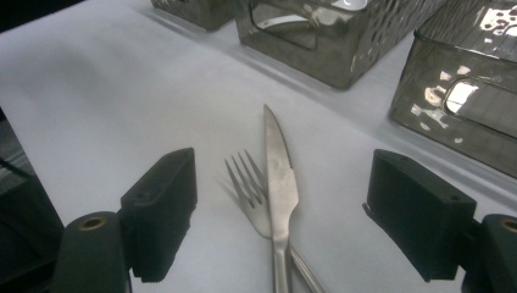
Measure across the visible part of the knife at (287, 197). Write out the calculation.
True size ~ 1.9 cm
Endpoints: (270, 199), (298, 197)
Apparent size = sqrt((298 - 270)**2 + (199 - 197)**2) = 28 px
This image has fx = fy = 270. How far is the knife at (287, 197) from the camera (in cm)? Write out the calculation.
Distance from the camera = focal length * true size / apparent size = 270 * 1.9 / 28 = 18.3 cm
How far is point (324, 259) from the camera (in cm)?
16.4
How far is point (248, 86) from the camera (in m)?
0.272
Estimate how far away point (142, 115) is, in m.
0.262
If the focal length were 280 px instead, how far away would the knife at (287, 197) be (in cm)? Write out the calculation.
Distance from the camera = focal length * true size / apparent size = 280 * 1.9 / 28 = 19.0 cm
